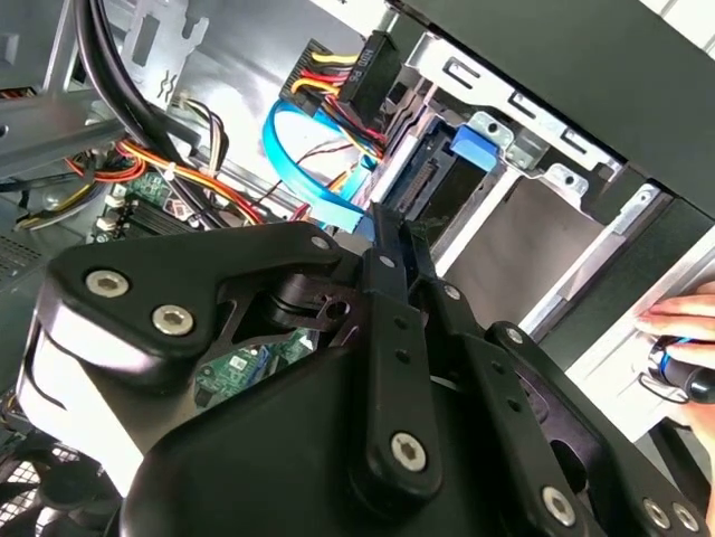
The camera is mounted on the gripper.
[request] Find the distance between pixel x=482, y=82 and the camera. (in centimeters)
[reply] 14
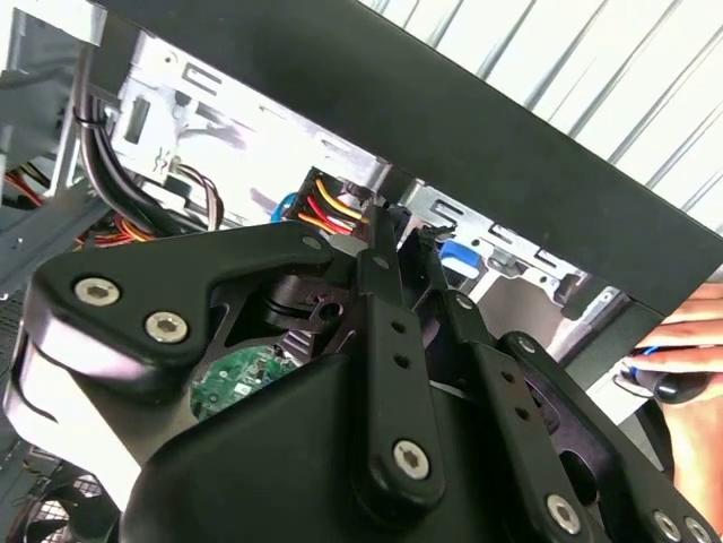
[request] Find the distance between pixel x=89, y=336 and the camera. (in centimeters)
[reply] 6
